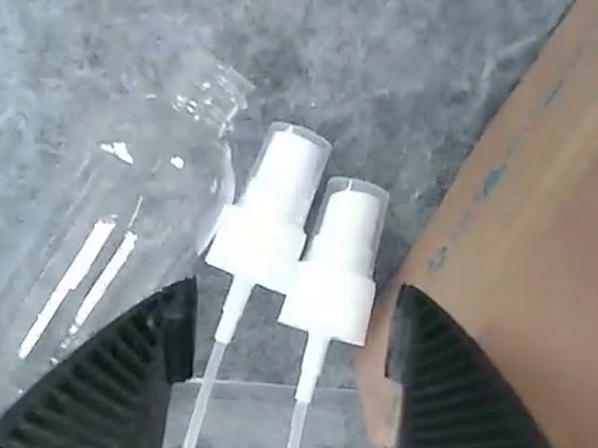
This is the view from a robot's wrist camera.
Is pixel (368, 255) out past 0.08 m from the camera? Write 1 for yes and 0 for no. 1
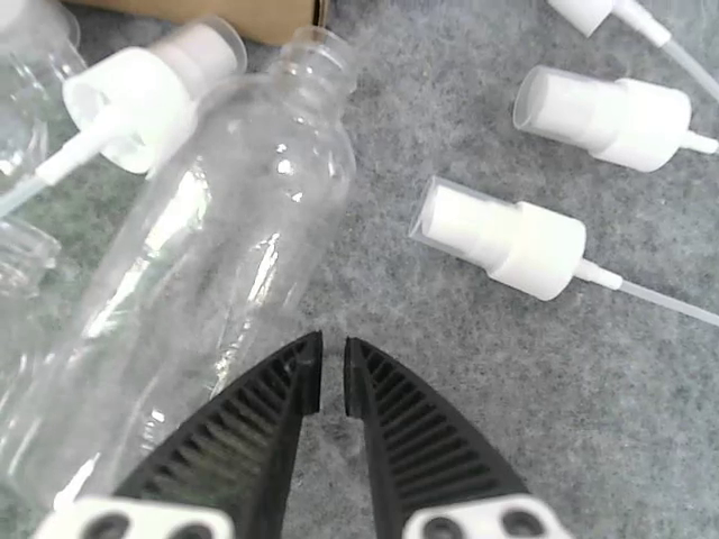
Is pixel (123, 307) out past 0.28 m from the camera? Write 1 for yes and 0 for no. 0
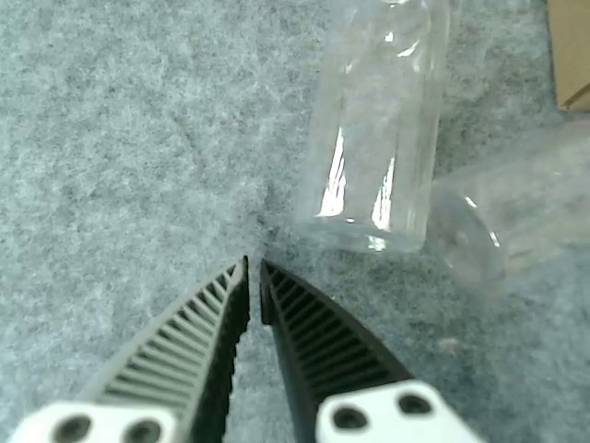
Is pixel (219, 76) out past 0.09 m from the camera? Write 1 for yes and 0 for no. 1
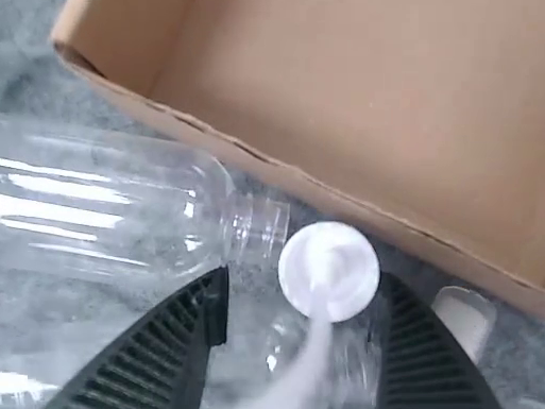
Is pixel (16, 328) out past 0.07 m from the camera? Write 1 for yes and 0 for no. 1
